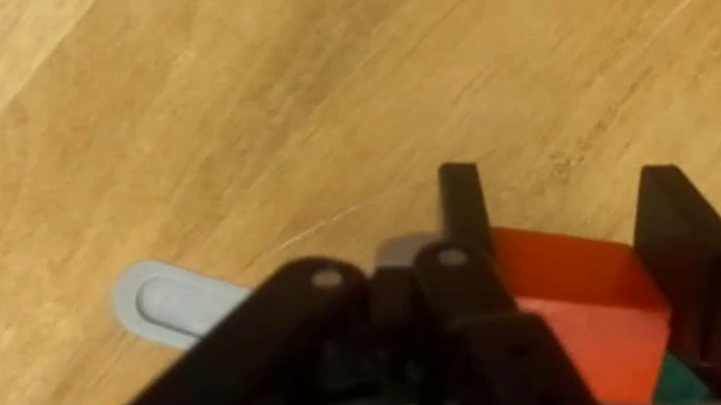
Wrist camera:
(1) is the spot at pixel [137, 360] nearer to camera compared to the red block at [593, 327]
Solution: No.
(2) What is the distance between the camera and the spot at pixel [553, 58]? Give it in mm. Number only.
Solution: 262
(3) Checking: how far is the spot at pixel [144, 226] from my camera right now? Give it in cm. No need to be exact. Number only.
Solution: 27
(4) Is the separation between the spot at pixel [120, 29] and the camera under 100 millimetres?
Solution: No.
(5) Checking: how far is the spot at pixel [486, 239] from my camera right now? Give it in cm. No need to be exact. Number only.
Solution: 14
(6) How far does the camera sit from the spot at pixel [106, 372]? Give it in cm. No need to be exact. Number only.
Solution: 27
